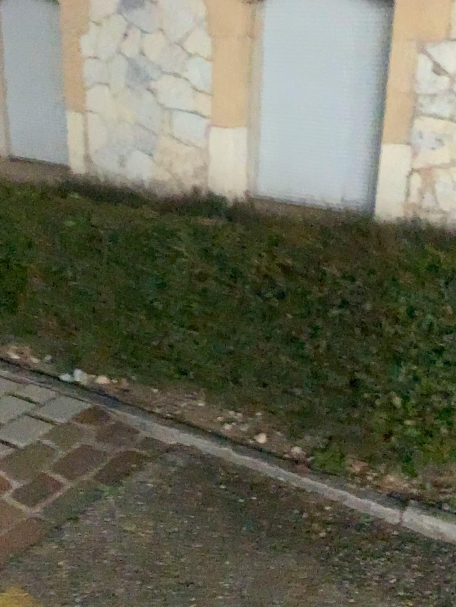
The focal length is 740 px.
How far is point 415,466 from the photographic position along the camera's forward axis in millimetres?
2395

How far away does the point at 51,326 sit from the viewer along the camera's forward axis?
3280mm

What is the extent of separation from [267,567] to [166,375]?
0.99 metres

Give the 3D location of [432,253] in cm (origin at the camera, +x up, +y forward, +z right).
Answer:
(15, 225, 62)

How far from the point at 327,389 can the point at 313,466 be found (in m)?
0.30

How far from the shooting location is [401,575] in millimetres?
2125

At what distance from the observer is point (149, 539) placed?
2289mm

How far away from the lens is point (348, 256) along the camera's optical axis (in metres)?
2.34

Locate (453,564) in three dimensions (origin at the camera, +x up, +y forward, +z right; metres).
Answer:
(-0.76, 2.16, 0.65)

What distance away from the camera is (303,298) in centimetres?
245

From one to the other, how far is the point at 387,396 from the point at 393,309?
0.31 meters

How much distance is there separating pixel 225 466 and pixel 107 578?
2.15 ft

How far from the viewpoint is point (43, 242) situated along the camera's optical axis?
10.4 feet

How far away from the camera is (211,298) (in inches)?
106

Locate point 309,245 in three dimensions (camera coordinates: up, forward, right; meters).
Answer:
(0.19, 2.49, 0.28)

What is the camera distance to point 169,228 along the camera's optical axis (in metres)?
2.82

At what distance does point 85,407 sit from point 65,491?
1.86 ft
